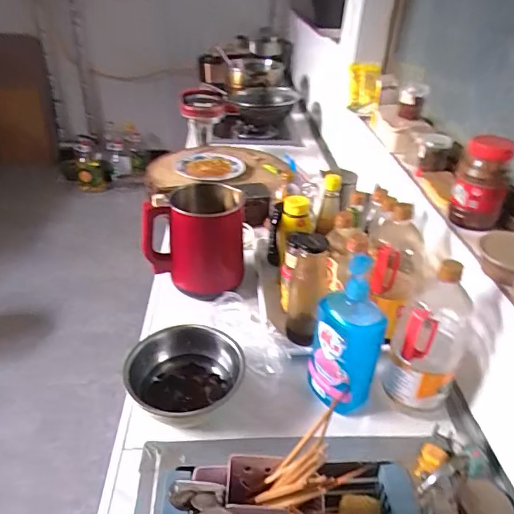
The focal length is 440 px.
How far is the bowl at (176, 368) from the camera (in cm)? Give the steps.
Edges: (123, 373), (244, 373)
True size ≈ 21.9 cm
Size in pixels = 244 − 123 = 121 px
Depth = focal length × true size ÷ size in pixels = 440 × 21.9 ÷ 121 = 79.6 cm
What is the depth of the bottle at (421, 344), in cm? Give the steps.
Edges: (461, 264), (403, 406)
True size ≈ 25.6 cm
Size in pixels = √((461 − 403)² + (406 − 264)²) = 153 px
Depth = focal length × true size ÷ size in pixels = 440 × 25.6 ÷ 153 = 73.6 cm
